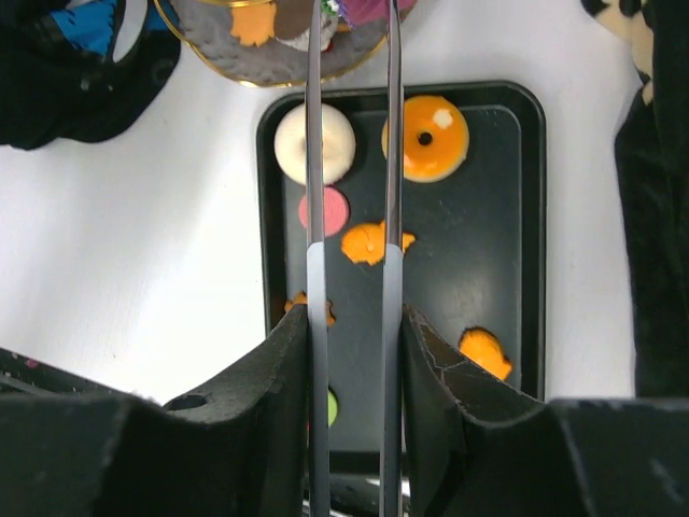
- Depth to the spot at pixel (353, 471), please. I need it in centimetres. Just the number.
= 42.4
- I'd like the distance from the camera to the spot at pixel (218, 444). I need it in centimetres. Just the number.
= 4.8
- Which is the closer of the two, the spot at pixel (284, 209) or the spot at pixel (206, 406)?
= spot at pixel (206, 406)
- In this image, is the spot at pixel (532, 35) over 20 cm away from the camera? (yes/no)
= Yes.
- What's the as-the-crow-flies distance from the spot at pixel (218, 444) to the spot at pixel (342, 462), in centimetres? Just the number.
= 41.9
